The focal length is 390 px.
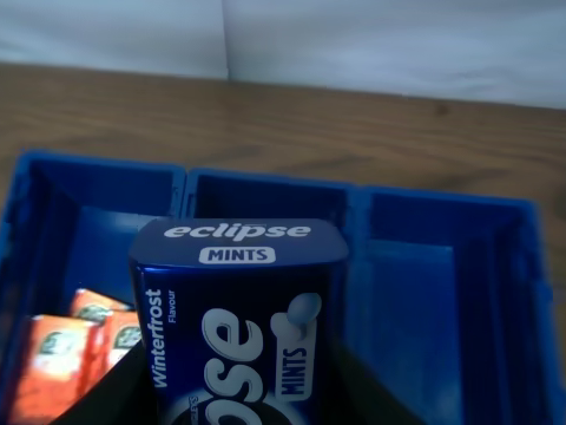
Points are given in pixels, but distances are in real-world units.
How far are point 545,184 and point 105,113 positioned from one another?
1.269 feet

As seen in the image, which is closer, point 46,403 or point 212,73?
point 46,403

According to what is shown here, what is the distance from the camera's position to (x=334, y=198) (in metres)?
0.253

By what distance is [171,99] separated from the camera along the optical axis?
34.5 cm

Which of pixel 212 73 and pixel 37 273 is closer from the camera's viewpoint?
pixel 37 273

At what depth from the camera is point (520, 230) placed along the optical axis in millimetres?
241

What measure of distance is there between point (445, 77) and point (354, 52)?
78 mm

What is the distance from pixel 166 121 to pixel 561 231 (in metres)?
0.344

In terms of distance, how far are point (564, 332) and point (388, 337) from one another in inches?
5.26

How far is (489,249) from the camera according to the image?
0.877 feet

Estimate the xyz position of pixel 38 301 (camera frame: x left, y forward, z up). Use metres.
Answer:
(0.173, 0.256, -0.063)

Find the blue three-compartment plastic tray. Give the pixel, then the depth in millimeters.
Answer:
(186, 189), 248 millimeters

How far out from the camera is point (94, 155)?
32.5 cm

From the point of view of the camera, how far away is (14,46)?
325mm

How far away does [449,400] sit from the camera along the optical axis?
0.281 metres

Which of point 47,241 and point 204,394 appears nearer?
point 204,394

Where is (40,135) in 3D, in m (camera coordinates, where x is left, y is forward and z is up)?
(0.218, 0.329, 0.070)

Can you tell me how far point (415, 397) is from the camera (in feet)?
0.923

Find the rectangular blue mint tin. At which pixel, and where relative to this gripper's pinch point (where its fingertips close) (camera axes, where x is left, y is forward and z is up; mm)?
(239, 320), offset (0, -34, 12)
